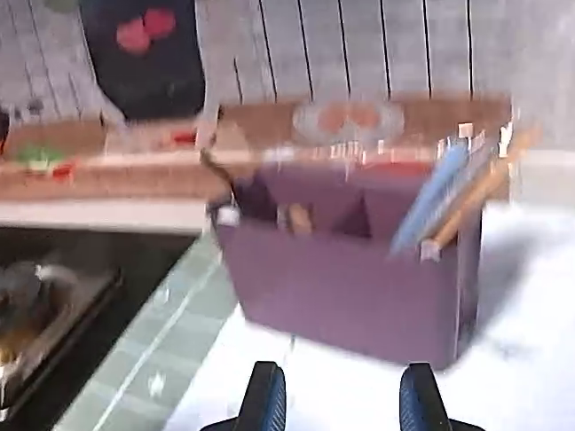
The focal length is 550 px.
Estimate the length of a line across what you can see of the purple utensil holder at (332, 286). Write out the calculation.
True size ≈ 13.0 cm
Opposite edges: (332, 345), (353, 171)
Apparent size = sqrt((353 - 332)^2 + (345 - 171)^2) = 175 px
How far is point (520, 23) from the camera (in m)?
0.45
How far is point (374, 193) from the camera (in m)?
0.40
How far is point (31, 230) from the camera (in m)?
0.65
